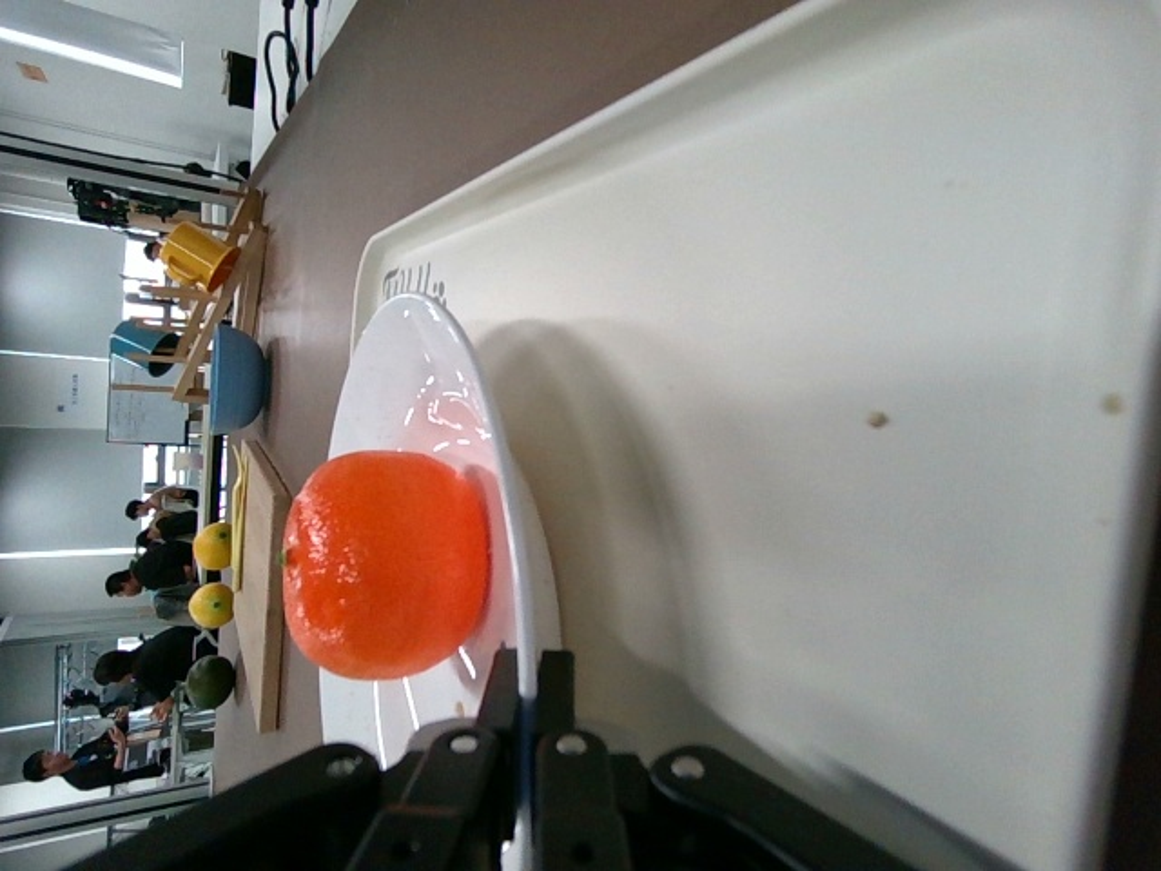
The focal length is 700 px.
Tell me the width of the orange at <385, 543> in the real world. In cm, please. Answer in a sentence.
A gripper closing on the orange at <385, 543> needs an opening of about 5.8 cm.
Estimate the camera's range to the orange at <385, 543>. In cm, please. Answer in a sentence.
The camera sees the orange at <385, 543> at a depth of 19.1 cm.
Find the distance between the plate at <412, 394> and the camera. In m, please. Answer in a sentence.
The depth of the plate at <412, 394> is 0.254 m.
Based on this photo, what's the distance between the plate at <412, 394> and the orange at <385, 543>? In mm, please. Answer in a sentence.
The estimated distance from the orange at <385, 543> to the plate at <412, 394> is 78 mm.
